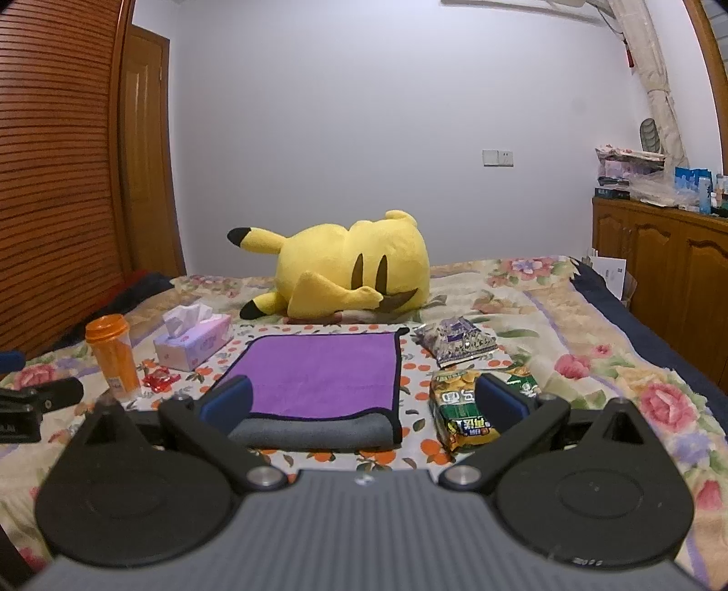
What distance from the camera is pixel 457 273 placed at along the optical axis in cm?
104.7

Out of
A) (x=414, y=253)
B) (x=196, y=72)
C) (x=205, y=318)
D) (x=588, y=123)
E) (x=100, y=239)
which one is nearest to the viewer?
(x=205, y=318)

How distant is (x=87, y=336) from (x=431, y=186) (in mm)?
1693

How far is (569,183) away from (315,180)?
1.467 metres

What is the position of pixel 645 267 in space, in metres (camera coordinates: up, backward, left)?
(0.141, -1.130, -1.267)

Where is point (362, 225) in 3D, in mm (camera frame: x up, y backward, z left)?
(187, -844, 9)

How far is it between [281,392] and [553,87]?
2.041 metres

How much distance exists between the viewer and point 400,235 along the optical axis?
777mm

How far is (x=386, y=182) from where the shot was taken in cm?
175.9

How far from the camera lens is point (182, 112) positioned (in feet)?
5.706

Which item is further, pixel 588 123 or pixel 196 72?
pixel 196 72

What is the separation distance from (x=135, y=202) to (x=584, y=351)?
2.115 meters

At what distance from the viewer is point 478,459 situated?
0.061 meters

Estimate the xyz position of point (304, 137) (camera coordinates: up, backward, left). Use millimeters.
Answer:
(916, -1728, 349)

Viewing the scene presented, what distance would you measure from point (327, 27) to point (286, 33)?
251mm

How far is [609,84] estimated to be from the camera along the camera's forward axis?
4.328 feet

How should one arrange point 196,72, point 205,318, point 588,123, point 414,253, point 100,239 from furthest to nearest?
1. point 196,72
2. point 588,123
3. point 100,239
4. point 414,253
5. point 205,318

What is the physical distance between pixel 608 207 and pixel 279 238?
167.5cm

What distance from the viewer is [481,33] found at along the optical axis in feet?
4.569

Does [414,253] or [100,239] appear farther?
[100,239]

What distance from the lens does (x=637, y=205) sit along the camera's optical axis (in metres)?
1.138

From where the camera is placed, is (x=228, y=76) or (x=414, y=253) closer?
(x=414, y=253)

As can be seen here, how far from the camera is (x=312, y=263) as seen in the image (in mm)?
785
